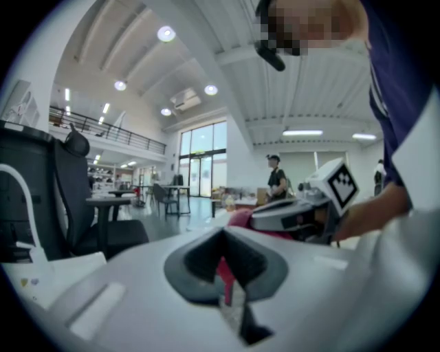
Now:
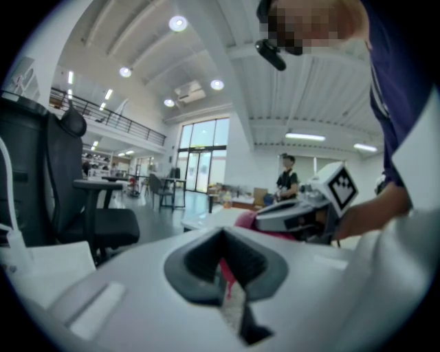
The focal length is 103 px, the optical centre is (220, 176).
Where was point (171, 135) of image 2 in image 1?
[171, 143]
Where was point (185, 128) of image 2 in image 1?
[184, 135]
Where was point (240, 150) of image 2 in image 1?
[239, 152]
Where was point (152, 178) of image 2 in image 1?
[156, 187]
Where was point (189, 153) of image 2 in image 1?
[190, 159]
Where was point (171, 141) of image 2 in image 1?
[172, 149]
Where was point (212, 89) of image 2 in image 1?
[206, 94]
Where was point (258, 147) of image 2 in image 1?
[257, 147]
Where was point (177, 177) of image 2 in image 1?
[180, 184]
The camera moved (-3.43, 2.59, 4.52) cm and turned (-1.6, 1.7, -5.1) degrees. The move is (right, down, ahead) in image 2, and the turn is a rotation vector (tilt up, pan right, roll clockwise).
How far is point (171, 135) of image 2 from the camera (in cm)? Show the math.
In image 1: (171, 143)
Lens distortion: too large to triangulate
Estimated depth ≈ 605.6 cm
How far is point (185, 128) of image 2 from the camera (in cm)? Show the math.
In image 1: (184, 135)
Lens distortion: small
Without the rotation = (184, 135) rotated by (1.6, -1.7, 5.1) degrees = (184, 128)
Shift in x = 184 - 185 = -1 px, too small to triangulate
Estimated depth ≈ 605.8 cm
